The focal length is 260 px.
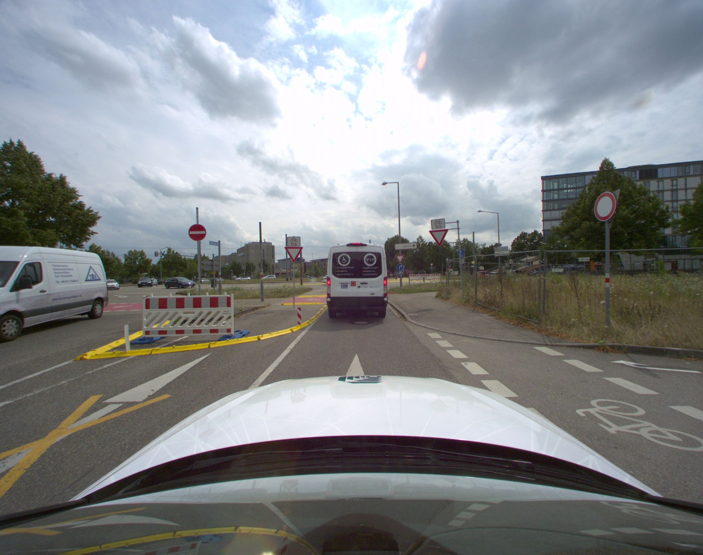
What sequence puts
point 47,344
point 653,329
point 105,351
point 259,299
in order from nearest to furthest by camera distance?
point 653,329 → point 105,351 → point 47,344 → point 259,299

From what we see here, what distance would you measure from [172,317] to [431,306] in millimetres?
9988

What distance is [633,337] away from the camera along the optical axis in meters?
5.11

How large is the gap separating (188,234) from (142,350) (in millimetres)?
4888

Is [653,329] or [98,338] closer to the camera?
[653,329]

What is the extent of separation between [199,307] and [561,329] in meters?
8.41

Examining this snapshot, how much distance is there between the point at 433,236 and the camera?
38.3 ft

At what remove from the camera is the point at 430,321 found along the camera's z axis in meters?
7.95

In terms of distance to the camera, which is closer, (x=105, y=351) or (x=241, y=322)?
(x=105, y=351)

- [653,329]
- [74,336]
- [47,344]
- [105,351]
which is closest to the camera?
[653,329]

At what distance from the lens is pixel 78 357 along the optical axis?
5138 millimetres

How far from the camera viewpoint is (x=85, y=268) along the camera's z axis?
9.86m

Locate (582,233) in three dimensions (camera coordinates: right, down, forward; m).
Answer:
(26.53, -4.97, 30.93)

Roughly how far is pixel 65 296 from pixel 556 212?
97916mm

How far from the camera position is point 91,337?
692 cm

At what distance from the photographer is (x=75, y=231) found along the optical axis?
70.4 feet

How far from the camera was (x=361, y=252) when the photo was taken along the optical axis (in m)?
8.23

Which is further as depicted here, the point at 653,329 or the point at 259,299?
the point at 259,299

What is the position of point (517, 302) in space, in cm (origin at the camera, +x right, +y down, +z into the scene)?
(480, 79, 782)

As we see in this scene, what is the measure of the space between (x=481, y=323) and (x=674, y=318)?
373 centimetres

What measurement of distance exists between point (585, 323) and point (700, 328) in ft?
5.44

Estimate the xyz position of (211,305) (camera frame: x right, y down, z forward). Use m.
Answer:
(-3.49, 0.70, 6.33)

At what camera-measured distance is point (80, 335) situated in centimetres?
723
